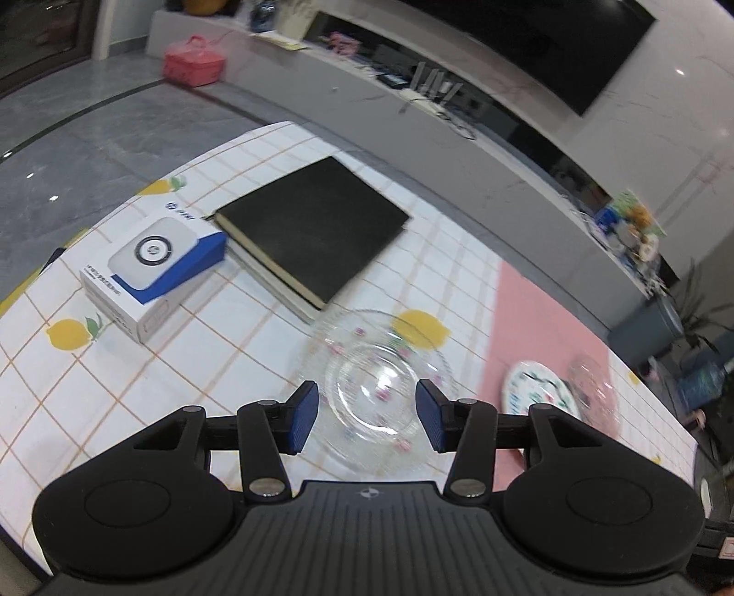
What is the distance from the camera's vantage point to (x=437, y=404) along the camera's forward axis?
0.374ft

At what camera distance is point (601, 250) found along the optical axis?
1303 mm

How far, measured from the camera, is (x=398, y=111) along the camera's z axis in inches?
48.96

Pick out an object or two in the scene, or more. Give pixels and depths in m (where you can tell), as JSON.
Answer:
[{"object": "black book", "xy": [317, 229], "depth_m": 0.338}, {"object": "white plate", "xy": [534, 390], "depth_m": 0.372}, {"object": "clear glass plate", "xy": [371, 353]}, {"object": "clear glass bowl", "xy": [594, 385]}, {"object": "pink case", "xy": [195, 62], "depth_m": 1.116}]

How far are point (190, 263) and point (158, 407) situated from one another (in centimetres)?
11.4

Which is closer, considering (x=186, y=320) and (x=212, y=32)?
(x=186, y=320)

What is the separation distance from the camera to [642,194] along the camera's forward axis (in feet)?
4.042

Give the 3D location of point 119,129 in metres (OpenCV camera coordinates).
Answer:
(-0.929, -0.660, 0.894)

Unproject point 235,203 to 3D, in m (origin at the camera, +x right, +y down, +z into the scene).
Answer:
(-0.129, -0.100, 0.305)

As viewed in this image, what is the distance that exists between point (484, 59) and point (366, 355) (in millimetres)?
1513

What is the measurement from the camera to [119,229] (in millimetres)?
259

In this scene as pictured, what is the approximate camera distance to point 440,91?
1287 millimetres

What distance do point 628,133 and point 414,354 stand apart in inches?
64.18

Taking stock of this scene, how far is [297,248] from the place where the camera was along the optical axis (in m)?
0.311

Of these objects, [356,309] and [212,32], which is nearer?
[356,309]

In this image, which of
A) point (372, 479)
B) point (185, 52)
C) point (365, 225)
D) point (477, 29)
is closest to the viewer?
point (372, 479)

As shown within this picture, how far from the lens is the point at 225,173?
36.5 centimetres

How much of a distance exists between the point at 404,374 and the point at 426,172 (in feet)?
4.175
